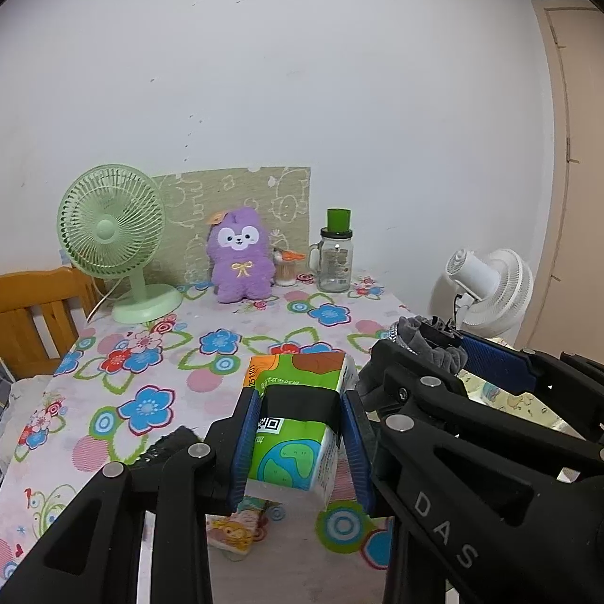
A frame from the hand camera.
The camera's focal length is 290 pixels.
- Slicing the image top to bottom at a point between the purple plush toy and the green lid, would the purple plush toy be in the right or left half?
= left
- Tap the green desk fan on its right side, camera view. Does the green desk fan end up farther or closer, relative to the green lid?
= farther
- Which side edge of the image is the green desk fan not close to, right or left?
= right
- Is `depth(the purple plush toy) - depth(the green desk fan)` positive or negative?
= positive
